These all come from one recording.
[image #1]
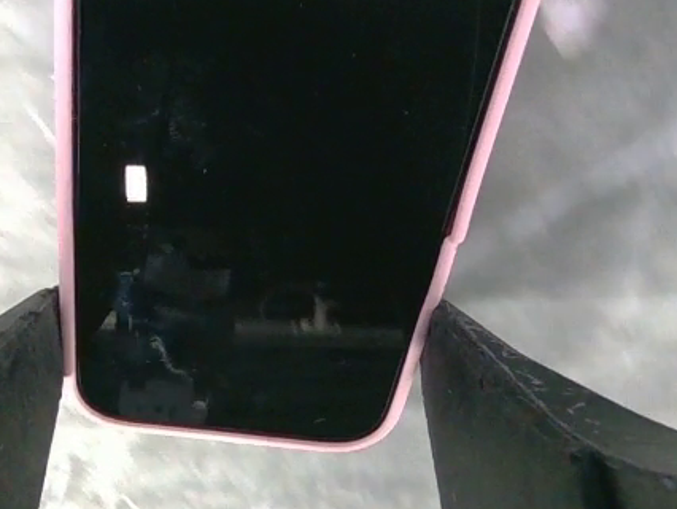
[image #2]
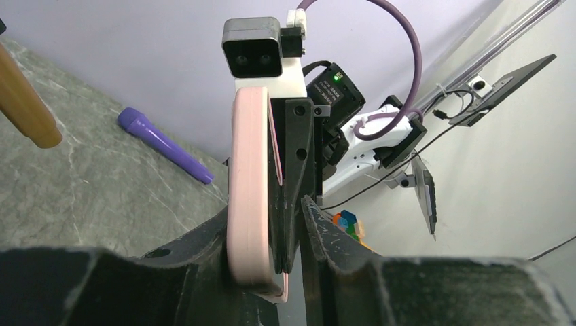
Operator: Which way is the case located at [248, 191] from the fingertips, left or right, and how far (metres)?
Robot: 0.005m to the left
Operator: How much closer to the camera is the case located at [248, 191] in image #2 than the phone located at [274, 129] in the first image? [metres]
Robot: 0.028m
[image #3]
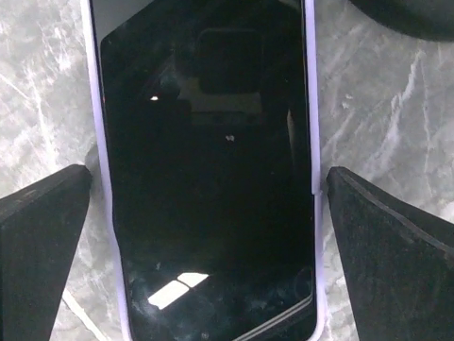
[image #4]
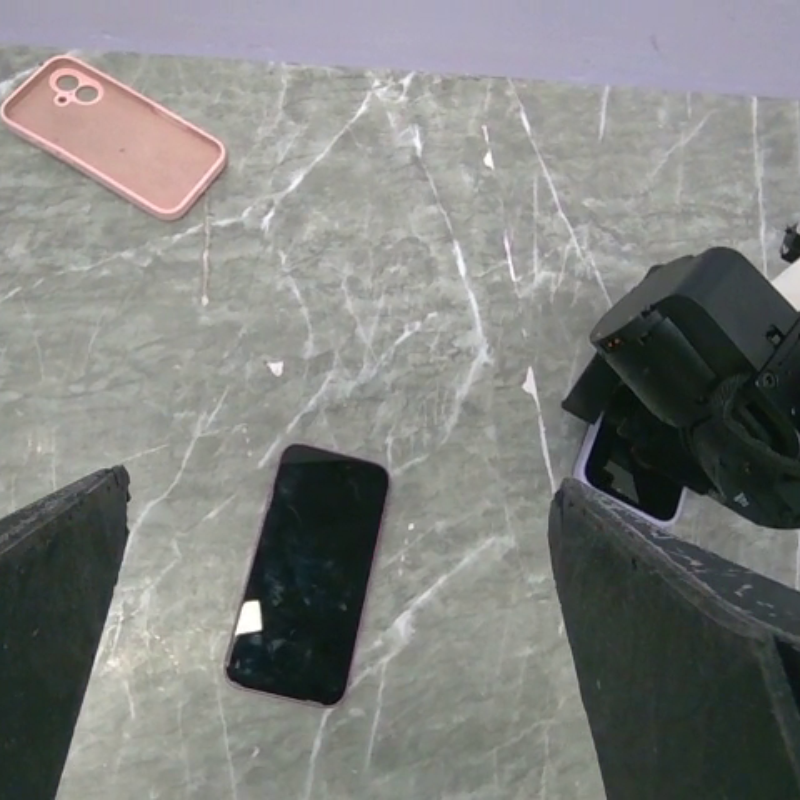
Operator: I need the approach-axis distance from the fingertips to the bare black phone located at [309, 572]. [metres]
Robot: about 0.112m
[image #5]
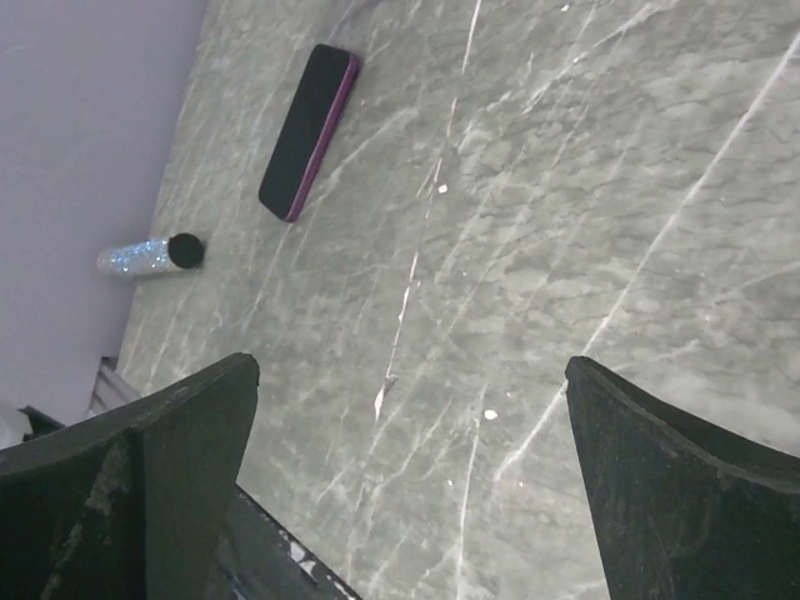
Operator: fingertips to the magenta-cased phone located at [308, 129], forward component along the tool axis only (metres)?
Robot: about 0.313m
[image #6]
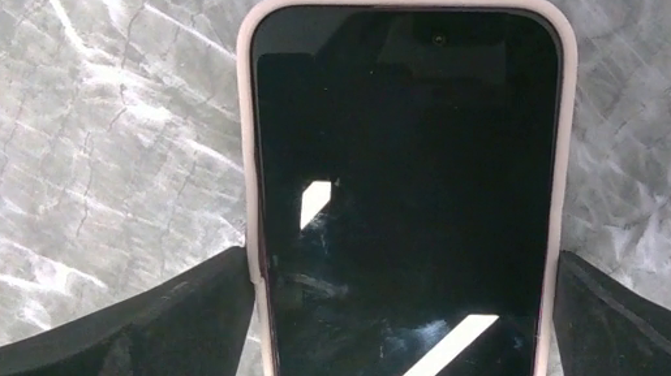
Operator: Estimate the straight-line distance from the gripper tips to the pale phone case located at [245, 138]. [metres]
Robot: about 0.050m
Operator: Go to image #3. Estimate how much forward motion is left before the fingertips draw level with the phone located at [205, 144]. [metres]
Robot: about 0.008m
